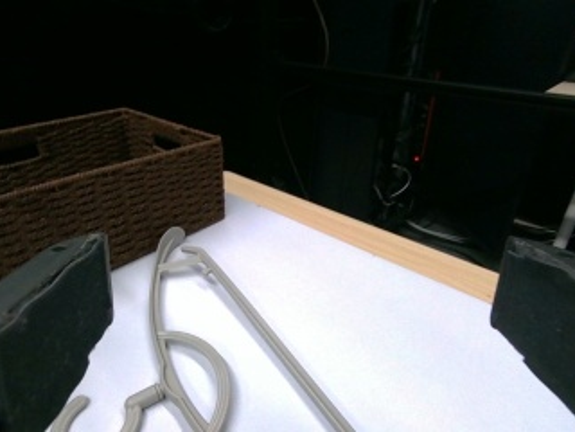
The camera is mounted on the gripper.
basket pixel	<51, 193>
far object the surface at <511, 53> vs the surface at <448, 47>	The surface at <448, 47>
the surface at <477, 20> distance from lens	1.4m
